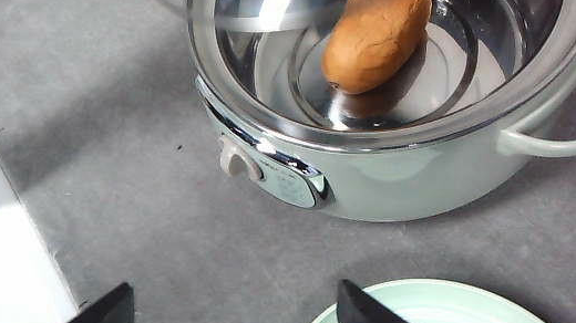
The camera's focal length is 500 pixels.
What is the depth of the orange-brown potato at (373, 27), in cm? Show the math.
Physical size ≈ 5.4 cm
Edges: (344, 14), (415, 48)
Apparent size = sqrt((415 - 344)^2 + (48 - 14)^2) = 79 px
Depth = focal length * physical size / apparent size = 500 * 5.4 / 79 = 34.2 cm
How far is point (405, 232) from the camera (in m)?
0.37
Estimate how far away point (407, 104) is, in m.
0.38
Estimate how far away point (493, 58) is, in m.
0.35
